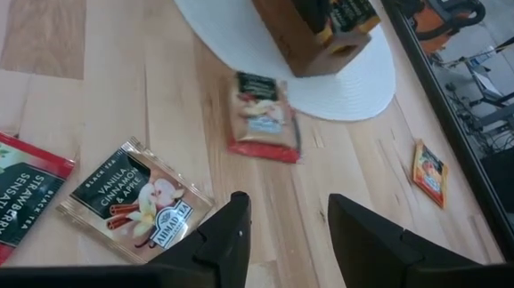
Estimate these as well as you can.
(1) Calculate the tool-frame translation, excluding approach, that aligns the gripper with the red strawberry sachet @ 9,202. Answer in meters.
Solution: 0.148 m to the left, 0.023 m down
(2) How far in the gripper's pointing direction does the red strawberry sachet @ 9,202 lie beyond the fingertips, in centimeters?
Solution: Approximately 4.0 cm
